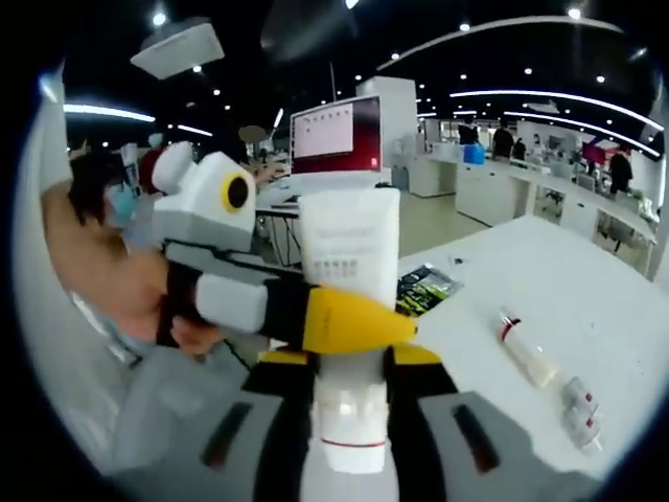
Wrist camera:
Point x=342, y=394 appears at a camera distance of 0.10 m.
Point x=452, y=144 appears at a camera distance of 2.95 m.
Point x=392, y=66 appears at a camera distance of 3.50 m.
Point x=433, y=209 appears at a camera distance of 3.22 m.
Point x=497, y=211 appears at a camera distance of 2.33 m.
